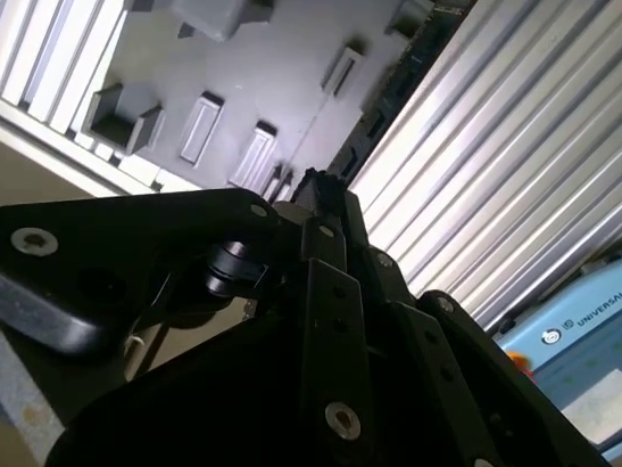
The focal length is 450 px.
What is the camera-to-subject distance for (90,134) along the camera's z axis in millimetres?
326

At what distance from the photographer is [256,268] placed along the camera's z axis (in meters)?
0.108

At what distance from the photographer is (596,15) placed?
31.8cm

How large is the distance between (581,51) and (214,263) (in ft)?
1.143

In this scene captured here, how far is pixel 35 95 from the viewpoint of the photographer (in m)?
0.355

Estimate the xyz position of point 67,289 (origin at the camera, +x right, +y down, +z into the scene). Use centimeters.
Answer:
(-3.6, 0.8, 6.7)

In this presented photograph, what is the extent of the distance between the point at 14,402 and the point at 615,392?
0.522m

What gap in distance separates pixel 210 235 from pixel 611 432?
1.772ft

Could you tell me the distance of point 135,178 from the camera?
38.6 cm

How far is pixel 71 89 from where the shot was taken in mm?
353

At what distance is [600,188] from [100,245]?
1.364 ft

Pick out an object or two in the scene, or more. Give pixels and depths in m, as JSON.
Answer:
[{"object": "blue control pendant", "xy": [611, 341], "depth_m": 0.405}]

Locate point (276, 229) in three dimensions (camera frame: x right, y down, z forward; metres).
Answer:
(-0.008, -0.001, 0.109)

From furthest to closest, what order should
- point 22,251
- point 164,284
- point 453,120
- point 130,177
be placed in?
point 130,177 > point 453,120 > point 164,284 > point 22,251

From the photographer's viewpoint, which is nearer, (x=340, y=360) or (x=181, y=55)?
(x=340, y=360)

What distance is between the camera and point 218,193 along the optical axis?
108mm

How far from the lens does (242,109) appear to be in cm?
34.9

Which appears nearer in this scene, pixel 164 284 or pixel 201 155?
pixel 164 284
